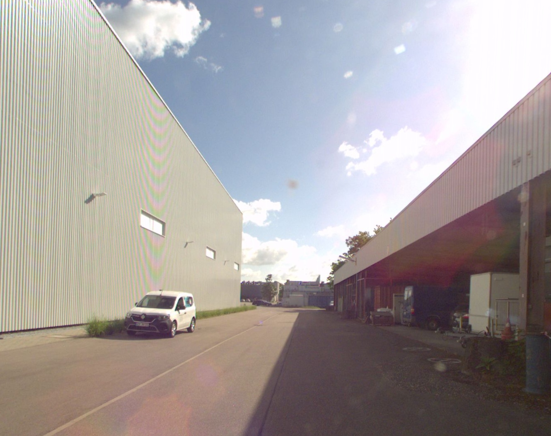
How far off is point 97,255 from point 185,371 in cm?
1268

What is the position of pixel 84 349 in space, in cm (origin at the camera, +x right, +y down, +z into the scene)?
(-545, 368, 1107)

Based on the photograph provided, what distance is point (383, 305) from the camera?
89.5 feet

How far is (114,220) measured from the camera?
21.1 meters

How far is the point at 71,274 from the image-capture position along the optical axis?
1704 cm

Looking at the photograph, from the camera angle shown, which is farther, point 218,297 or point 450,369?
point 218,297

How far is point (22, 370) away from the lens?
26.0 feet

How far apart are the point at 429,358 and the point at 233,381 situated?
5.45 m

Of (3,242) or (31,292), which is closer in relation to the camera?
(3,242)

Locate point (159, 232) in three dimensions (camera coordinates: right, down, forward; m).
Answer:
(-7.91, 1.08, 28.03)

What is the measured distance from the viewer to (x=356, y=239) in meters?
70.0

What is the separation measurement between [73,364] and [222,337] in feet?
26.0

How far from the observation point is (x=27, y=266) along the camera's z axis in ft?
47.2

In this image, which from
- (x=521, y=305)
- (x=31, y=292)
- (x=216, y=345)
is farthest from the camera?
(x=31, y=292)

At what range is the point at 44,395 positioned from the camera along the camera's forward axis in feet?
19.9

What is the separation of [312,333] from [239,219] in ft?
142

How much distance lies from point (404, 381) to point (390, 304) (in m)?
21.2

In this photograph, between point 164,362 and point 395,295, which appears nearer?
point 164,362

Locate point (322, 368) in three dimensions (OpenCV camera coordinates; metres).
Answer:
(1.05, 3.32, 8.57)

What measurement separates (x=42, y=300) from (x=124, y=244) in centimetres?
729

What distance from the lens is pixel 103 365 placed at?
8.93m

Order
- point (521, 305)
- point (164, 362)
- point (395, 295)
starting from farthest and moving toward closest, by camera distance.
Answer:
point (395, 295) > point (164, 362) > point (521, 305)

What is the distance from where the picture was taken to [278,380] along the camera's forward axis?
7.25 m
